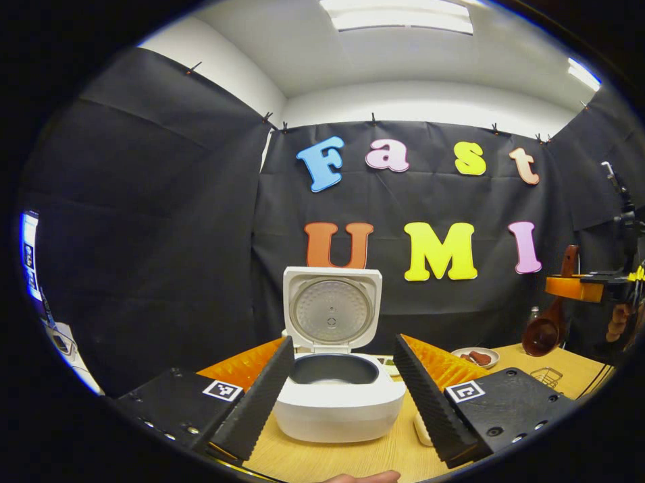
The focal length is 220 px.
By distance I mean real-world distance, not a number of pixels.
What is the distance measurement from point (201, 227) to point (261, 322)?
0.563 metres

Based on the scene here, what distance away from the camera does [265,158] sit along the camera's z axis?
1108 mm

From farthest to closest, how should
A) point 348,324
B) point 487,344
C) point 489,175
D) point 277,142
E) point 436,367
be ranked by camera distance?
point 277,142
point 489,175
point 487,344
point 348,324
point 436,367

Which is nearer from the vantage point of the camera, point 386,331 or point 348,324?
point 348,324

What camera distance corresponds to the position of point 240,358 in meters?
0.106

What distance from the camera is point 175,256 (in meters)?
0.682

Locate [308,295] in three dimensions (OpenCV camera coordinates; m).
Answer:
(-0.034, 0.143, 0.488)

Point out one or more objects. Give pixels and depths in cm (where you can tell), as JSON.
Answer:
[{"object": "brown wooden spoon", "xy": [546, 329]}, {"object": "white rice cooker", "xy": [339, 404], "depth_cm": 22.3}, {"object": "wire holder", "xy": [546, 376]}]

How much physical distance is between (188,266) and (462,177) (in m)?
1.275

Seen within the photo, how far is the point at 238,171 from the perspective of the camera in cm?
94.9

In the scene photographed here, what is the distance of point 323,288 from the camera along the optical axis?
1.587 feet

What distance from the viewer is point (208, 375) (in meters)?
0.081

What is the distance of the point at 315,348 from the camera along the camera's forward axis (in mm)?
504

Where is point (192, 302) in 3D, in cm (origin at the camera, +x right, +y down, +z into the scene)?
(-52.4, 26.5, 71.1)

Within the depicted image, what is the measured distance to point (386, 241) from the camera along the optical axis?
2.922ft

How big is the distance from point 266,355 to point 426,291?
0.840m

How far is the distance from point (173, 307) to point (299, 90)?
7.250 ft

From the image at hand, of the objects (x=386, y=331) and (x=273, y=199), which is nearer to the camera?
(x=386, y=331)
